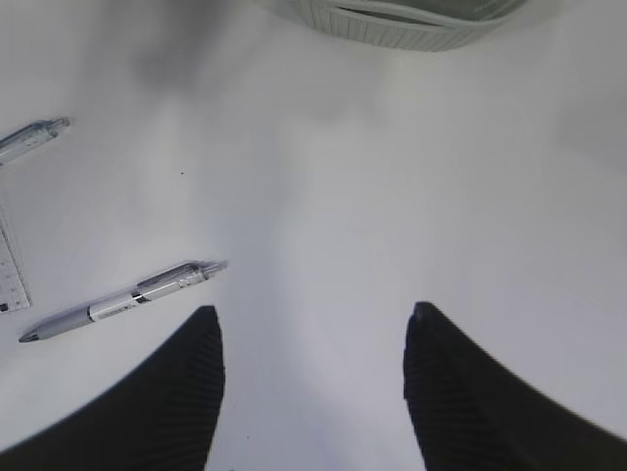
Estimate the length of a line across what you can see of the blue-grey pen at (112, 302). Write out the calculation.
Physical size ≈ 15.0 cm
Opposite edges: (20, 338), (221, 262)
Size in the image = √((221 − 20)² + (338 − 262)²) = 215 px
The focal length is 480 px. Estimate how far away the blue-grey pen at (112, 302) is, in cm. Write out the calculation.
Depth = focal length × physical size ÷ size in the image = 480 × 15.0 ÷ 215 = 33.5 cm
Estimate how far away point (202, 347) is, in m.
0.099
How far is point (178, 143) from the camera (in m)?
0.343
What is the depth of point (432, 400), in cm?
9.8
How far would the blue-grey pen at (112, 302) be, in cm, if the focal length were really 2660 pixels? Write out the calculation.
Depth = focal length × physical size ÷ size in the image = 2660 × 15.0 ÷ 215 = 185.6 cm
